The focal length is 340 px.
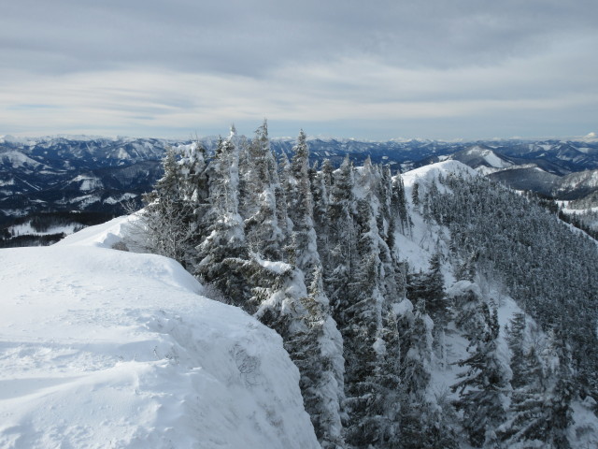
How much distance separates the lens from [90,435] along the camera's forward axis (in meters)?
5.55

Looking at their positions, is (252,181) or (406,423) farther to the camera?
(252,181)

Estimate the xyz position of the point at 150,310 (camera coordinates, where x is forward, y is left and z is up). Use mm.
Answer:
(11070, 4846, -2797)

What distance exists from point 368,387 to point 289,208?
63.7ft

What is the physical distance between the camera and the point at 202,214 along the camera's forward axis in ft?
99.9

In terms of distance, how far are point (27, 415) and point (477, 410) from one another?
19.9 meters

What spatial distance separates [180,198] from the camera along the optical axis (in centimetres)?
3111

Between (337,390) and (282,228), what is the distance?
14.8 meters

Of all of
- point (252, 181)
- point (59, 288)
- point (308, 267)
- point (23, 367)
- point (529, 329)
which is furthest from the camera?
point (529, 329)

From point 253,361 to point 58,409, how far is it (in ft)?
18.1

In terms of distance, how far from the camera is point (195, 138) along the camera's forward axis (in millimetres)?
30438

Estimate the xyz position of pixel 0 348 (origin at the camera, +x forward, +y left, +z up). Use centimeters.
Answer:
(763, 674, -279)

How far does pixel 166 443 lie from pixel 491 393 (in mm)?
17629

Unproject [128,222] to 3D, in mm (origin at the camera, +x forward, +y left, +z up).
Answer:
(33562, 16916, 232)

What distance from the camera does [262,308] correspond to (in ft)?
47.5

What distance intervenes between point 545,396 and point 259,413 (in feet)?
45.5

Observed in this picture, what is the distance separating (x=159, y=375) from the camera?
23.2 feet

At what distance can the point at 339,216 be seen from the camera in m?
34.2

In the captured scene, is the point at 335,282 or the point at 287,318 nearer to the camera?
the point at 287,318

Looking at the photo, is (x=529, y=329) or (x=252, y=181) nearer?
(x=252, y=181)

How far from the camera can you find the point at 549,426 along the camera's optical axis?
1520 cm

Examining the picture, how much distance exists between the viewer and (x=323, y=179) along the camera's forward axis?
46469 millimetres

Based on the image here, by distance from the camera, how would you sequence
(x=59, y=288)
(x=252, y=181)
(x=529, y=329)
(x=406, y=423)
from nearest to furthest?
(x=59, y=288) < (x=406, y=423) < (x=252, y=181) < (x=529, y=329)
